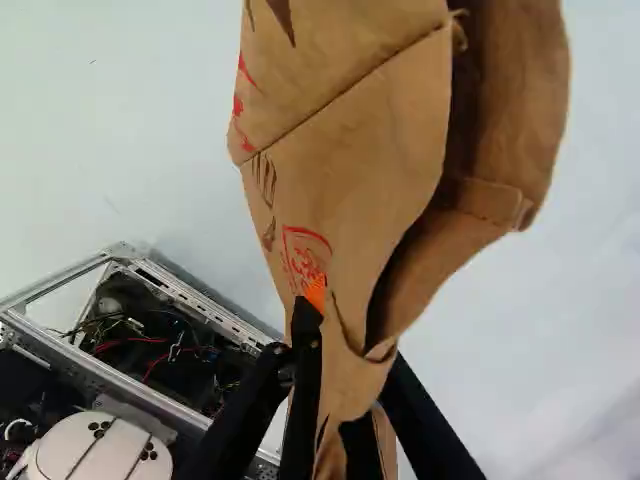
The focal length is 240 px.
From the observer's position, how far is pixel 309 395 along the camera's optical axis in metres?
0.10

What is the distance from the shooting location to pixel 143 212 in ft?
1.91

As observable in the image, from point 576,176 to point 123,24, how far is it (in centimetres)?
103.0

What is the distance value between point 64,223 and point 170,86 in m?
0.45

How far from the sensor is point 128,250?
1.807 ft

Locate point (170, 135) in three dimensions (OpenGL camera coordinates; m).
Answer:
(-0.348, 0.251, -0.517)

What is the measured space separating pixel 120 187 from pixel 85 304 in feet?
1.02

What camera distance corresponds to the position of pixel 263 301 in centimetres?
67.5

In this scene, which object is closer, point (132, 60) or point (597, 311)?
point (132, 60)

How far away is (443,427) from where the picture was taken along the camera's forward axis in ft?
0.29

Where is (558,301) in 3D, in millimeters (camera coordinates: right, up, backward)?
(669, -150, -684)

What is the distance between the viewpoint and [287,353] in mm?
128

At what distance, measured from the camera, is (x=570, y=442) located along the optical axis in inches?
37.14

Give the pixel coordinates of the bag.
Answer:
[350,180]

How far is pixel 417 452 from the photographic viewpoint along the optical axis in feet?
0.30

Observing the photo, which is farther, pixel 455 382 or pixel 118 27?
pixel 455 382

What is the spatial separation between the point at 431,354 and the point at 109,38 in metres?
1.11

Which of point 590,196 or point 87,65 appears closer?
point 87,65
